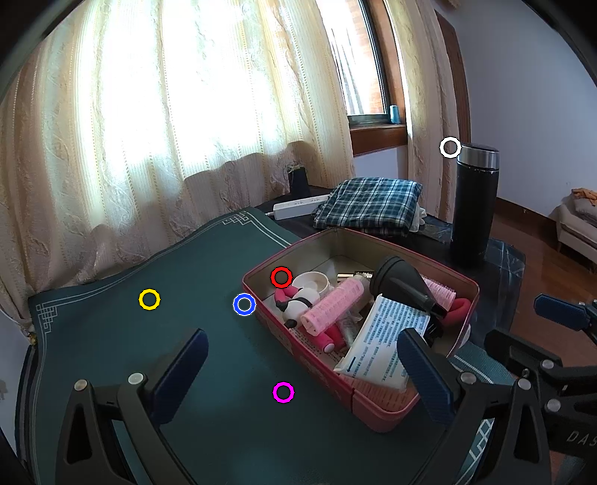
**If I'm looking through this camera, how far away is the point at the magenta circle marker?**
Roughly 212 mm

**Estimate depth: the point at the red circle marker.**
Roughly 335 mm

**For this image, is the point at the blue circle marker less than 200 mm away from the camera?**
No

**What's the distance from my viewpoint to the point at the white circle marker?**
Roughly 1031 mm

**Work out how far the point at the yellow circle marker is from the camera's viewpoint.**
Roughly 385 mm

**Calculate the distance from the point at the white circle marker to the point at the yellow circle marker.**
Roughly 1554 mm

